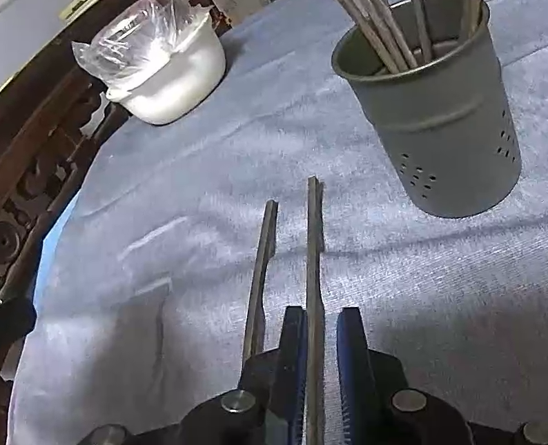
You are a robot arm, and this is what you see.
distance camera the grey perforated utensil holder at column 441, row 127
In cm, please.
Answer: Approximately 17.6 centimeters.
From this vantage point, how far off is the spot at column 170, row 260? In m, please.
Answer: Approximately 0.350 meters.
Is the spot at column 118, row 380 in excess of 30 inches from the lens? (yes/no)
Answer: No.
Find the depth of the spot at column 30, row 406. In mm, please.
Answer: Approximately 333 millimeters.
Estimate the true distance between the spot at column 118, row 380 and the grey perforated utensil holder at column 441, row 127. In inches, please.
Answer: Approximately 10.9 inches.
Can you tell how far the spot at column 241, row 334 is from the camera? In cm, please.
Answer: Approximately 25.7 centimeters.
